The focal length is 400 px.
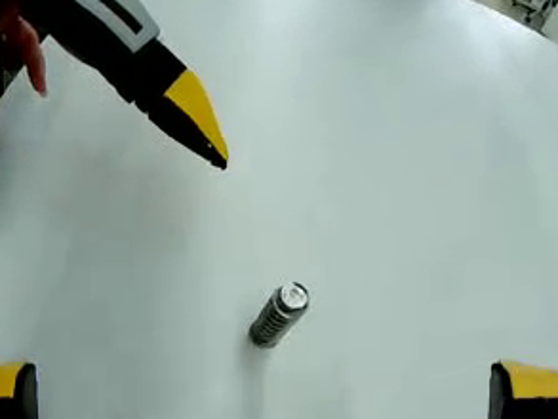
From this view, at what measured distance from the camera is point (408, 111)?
0.349m

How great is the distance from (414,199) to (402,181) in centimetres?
1.6

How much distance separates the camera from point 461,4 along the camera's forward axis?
1.931 ft

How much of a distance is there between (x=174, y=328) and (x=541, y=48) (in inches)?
30.71

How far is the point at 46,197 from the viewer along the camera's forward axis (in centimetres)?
21.4

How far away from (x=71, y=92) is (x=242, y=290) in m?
0.193

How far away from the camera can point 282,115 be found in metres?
0.303

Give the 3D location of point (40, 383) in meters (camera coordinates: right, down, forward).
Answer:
(-0.115, 0.088, 0.159)

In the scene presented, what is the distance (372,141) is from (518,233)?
15.1cm

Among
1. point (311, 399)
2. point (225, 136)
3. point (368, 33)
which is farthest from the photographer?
point (368, 33)

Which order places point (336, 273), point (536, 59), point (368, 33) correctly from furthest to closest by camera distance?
point (536, 59) → point (368, 33) → point (336, 273)

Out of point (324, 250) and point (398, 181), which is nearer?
point (324, 250)

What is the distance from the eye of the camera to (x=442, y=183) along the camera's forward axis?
306 millimetres

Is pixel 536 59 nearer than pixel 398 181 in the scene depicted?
No

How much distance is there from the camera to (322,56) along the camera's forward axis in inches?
14.34

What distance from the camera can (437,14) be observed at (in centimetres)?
51.7

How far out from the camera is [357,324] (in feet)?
0.729

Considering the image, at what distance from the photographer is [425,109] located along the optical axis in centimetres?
35.9

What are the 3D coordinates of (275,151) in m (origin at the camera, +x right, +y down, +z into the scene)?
(-0.003, -0.041, 0.279)

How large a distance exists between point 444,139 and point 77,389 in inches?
13.35

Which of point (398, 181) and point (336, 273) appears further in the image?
point (398, 181)

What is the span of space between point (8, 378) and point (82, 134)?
199mm

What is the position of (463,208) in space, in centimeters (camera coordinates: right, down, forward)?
(14.7, 0.1, 29.7)
